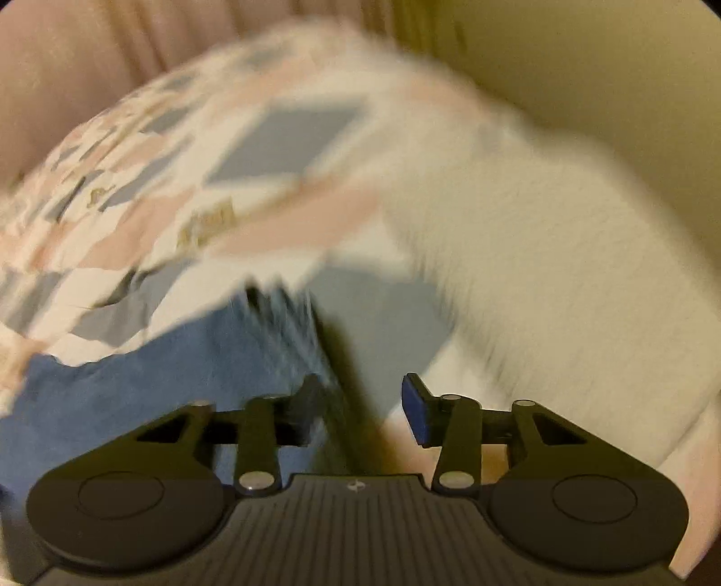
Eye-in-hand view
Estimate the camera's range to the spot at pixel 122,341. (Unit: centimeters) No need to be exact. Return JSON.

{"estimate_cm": 28}

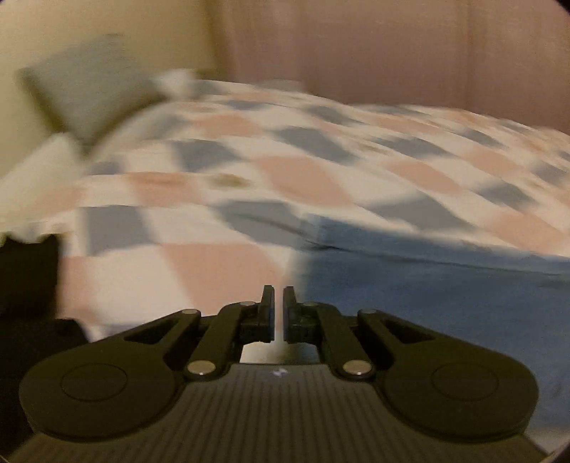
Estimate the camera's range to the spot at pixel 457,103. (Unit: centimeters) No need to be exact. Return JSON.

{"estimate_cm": 115}

